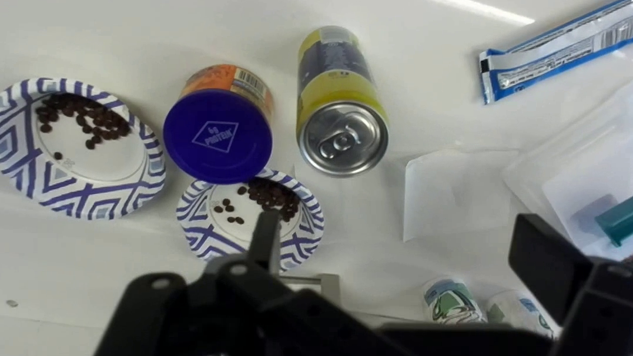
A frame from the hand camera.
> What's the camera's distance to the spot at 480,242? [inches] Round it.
approx. 20 inches
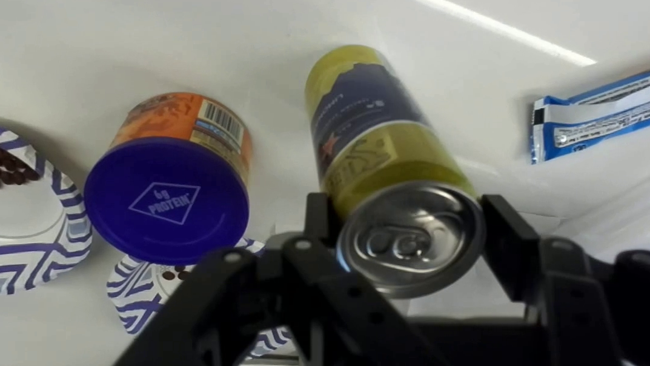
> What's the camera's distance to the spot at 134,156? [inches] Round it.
approx. 9 inches
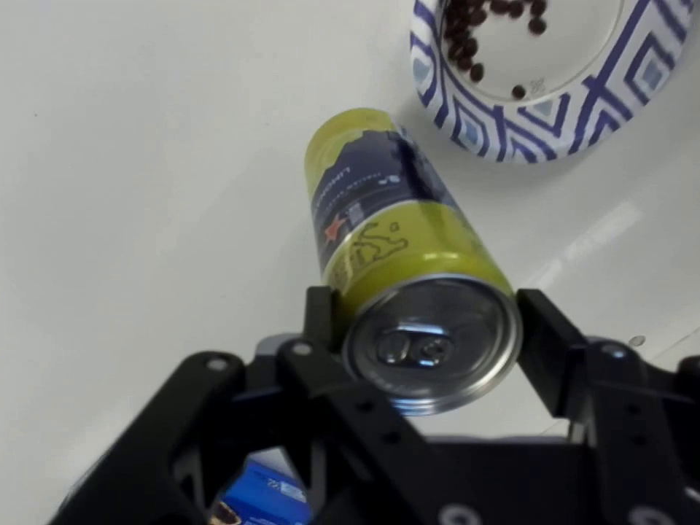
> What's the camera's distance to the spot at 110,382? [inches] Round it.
approx. 18 inches
